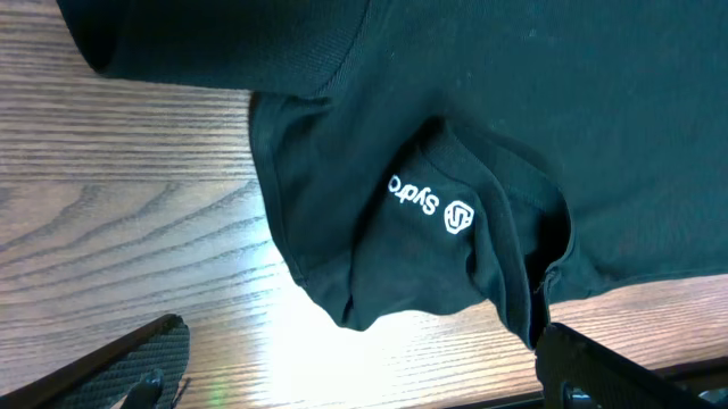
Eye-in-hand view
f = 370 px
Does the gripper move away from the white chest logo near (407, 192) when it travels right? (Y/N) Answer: N.
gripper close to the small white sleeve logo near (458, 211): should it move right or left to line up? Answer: Right.
